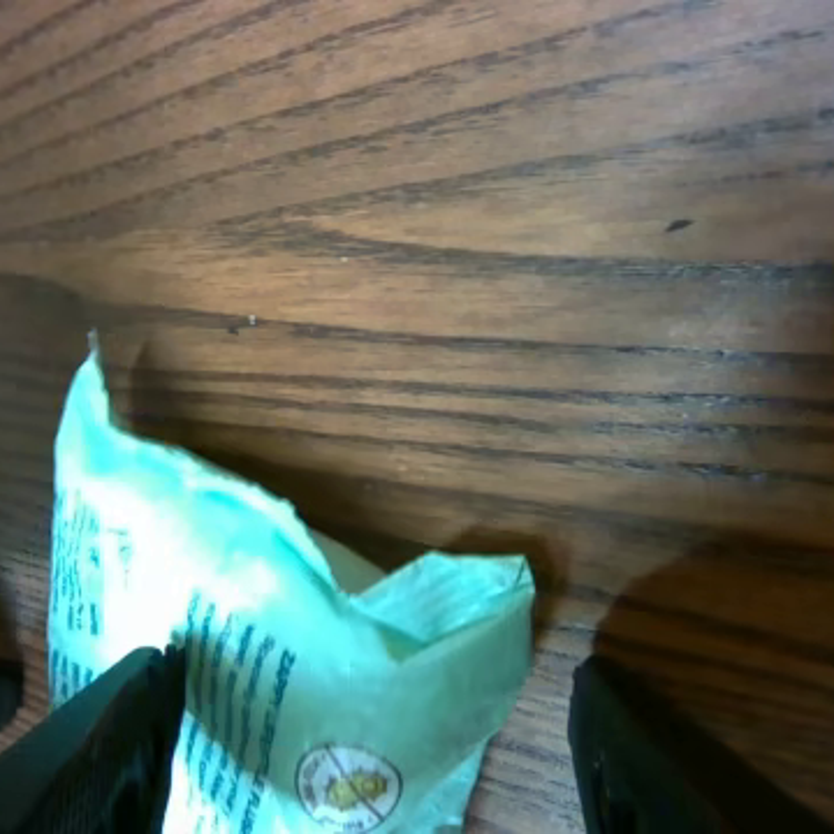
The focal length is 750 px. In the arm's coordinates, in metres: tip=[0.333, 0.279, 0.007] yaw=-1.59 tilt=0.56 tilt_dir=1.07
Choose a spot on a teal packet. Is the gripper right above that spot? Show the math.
Teal packet: pixel (357, 663)
Going straight down, the gripper lands at: (378, 690)
Error right in the image ≈ 0.001 m
Error up in the image ≈ 0.007 m
Image right, in the arm's axes = (cos(yaw), sin(yaw)) = (cos(-1.59), sin(-1.59)) = (-0.019, -1.000)
Image up, in the arm's axes = (-sin(yaw), cos(yaw)) = (1.000, -0.019)
Move = error right · image right + error up · image up = 0.001 · (-0.019, -1.000) + 0.007 · (1.000, -0.019) = (0.007, -0.001) m
New position = tip + move = (0.333, 0.279) + (0.007, -0.001) = (0.340, 0.278) m
Length of the move = √(0.007² + (-0.001)²) = 0.007 m
Lined up (within 0.02 m)? 0.007 < 0.02, so yes
